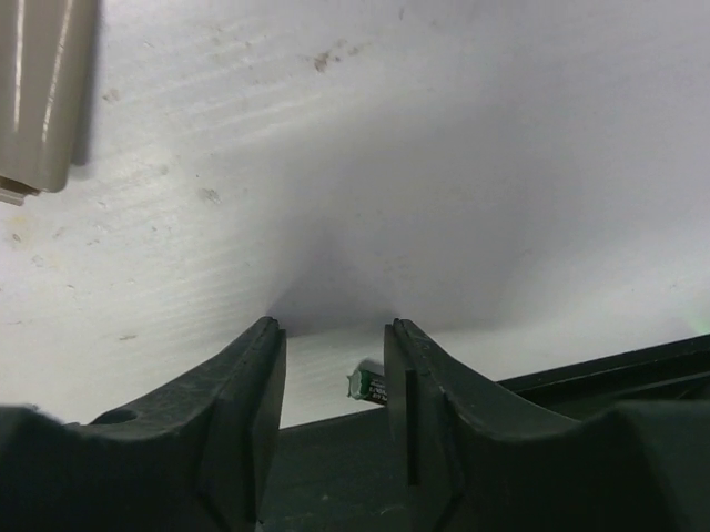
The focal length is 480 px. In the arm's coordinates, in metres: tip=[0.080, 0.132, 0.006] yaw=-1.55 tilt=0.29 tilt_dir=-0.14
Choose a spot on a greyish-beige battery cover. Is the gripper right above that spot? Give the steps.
Greyish-beige battery cover: at (24, 38)
Where the gripper would land: (333, 321)
Error right in the image: about -0.063 m
Error up in the image: about 0.082 m
Image right, in the arm's axes = (cos(yaw), sin(yaw)) = (cos(-1.55), sin(-1.55)) = (0.021, -1.000)
Image up, in the arm's axes = (-sin(yaw), cos(yaw)) = (1.000, 0.021)
Move = error right * image right + error up * image up = -0.063 * (0.021, -1.000) + 0.082 * (1.000, 0.021) = (0.081, 0.065) m
New position = tip + move = (0.080, 0.132) + (0.081, 0.065) = (0.161, 0.197) m
Distance to move = sqrt(0.081^2 + 0.065^2) = 0.104 m
Lined up (within 0.02 m)? 0.104 >= 0.02, so no
